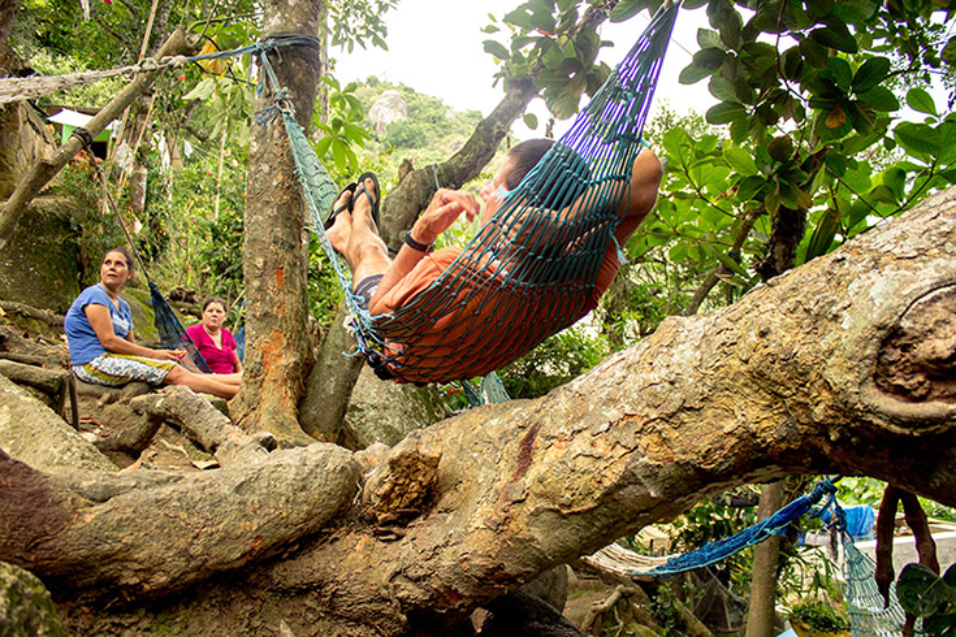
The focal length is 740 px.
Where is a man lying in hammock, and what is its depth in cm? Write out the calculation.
Location: (491, 267)
Opposite edges: (371, 313), (654, 196)
Size in the image = sqrt((654 - 371)**2 + (313 - 196)**2) = 306 px
Physical size ~ 92.8 cm
Depth = focal length * physical size / size in the image = 740 * 92.8 / 306 = 224.4 cm
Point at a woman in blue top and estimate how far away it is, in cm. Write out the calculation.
Location: (117, 343)
Opposite edges: (77, 299), (232, 397)
Size in the image = sqrt((232 - 77)**2 + (397 - 299)**2) = 183 px
Physical size ~ 100.3 cm
Depth = focal length * physical size / size in the image = 740 * 100.3 / 183 = 405.6 cm
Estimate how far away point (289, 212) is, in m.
3.422
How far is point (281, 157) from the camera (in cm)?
336.7
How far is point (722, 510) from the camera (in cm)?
477.6
